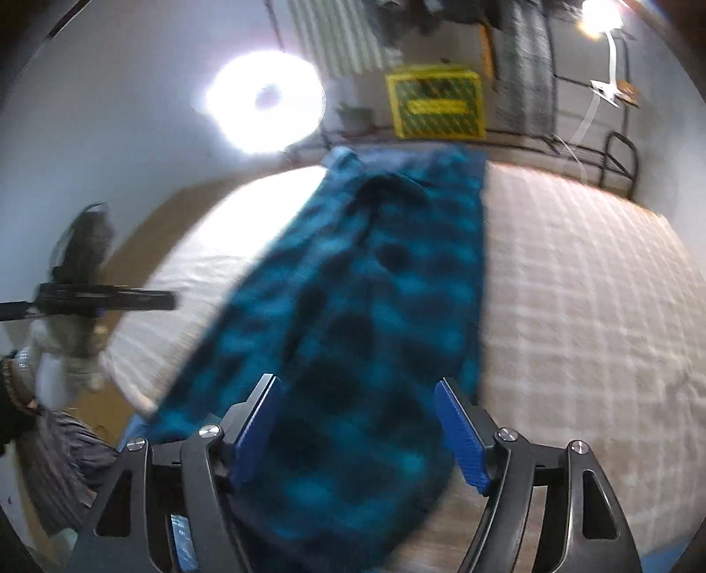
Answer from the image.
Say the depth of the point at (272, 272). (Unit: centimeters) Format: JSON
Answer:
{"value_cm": 32.8}
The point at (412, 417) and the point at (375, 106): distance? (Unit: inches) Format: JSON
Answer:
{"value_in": 47.3}
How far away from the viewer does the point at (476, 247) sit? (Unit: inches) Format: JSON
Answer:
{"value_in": 11.4}
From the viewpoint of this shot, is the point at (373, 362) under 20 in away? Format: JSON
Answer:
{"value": true}
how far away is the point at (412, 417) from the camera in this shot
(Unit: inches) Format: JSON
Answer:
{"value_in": 7.2}
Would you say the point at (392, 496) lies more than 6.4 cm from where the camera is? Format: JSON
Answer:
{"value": true}
